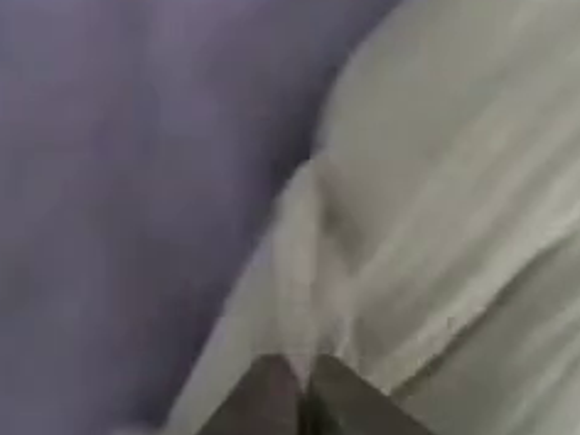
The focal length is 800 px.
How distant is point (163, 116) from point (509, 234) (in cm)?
6.3

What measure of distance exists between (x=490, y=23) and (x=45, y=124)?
7.6 cm

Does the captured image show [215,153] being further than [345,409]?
Yes

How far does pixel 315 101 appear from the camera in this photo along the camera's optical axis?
0.143 metres

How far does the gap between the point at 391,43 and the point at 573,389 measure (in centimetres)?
7.2

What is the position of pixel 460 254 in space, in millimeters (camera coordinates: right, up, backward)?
(28, -6, -138)

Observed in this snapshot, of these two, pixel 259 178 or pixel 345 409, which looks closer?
pixel 345 409

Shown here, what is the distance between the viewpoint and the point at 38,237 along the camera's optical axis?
13.2 centimetres

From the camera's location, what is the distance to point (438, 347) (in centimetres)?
14.0

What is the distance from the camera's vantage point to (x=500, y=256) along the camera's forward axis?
0.466 feet

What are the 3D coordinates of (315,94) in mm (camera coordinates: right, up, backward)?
(4, 21, -142)

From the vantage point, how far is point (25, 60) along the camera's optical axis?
12.5 cm

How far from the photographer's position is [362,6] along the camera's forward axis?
142 mm

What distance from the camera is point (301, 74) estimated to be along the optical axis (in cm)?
14.1

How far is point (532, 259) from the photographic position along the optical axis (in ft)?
0.476

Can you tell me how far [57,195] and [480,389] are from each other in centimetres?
8.2

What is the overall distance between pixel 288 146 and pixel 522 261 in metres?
0.046

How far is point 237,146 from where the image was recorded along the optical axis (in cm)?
14.1

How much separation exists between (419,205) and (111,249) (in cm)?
5.3

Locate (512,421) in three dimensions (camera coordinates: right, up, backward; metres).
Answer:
(0.040, -0.037, -0.148)
